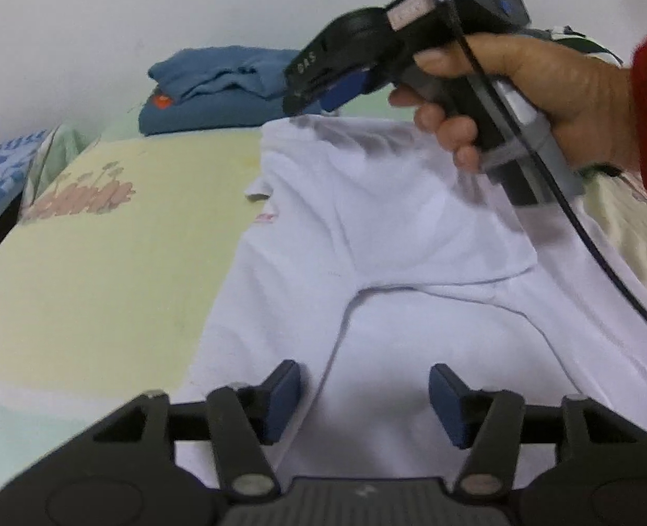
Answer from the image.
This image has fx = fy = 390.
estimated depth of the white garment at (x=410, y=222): 250 millimeters
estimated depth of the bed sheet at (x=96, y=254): 243 millimeters
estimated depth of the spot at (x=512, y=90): 173 millimeters
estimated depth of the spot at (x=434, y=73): 184 millimeters
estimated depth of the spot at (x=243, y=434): 81 millimeters
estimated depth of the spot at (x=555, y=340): 177 millimeters
